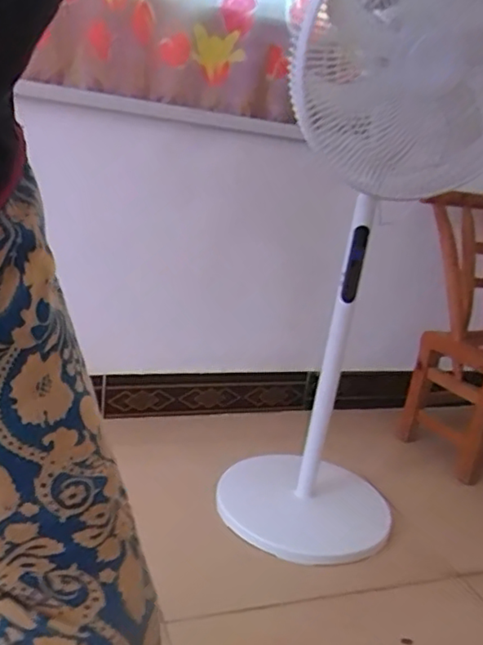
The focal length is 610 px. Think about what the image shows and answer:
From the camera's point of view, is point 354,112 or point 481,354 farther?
point 481,354

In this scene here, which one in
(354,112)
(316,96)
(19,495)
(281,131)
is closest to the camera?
(19,495)

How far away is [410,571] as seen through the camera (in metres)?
1.204

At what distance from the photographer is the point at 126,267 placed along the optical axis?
2.174m

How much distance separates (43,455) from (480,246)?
1.862m

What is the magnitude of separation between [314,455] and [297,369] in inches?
22.02

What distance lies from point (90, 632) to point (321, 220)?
1.389 metres

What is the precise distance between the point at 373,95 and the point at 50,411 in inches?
34.78

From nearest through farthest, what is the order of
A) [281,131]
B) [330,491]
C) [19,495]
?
[19,495] < [330,491] < [281,131]

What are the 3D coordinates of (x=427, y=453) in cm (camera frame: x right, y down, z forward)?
(53.6, 37.9, 175.2)

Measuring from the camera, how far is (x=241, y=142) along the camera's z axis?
67.36 inches

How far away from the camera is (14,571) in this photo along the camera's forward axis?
35.5 centimetres

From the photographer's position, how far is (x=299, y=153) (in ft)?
5.143

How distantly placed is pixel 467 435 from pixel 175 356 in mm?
1033

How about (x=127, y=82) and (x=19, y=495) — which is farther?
(x=127, y=82)

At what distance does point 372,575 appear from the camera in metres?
1.159

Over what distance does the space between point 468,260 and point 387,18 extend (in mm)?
1104

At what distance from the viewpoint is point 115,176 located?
208.7 centimetres

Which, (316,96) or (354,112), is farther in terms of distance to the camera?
(354,112)

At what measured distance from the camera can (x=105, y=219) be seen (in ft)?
7.046

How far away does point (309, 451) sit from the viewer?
4.809 ft

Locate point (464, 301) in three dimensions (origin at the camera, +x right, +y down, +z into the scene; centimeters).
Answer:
(70.0, -6.3, 194.5)

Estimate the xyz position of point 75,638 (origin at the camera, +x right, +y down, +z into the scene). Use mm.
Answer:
(-100, 190, 353)
